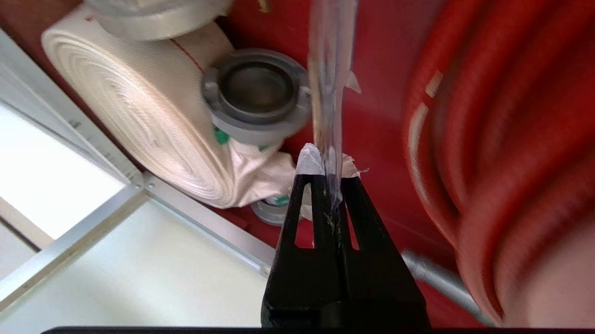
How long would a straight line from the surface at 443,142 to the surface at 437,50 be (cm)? 6.1 cm
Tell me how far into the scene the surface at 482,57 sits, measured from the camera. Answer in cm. 13.2 cm
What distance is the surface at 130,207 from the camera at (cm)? 46.4 cm
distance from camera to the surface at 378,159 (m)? 0.364 m
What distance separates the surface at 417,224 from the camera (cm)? 42.7 cm
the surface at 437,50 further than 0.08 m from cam yes
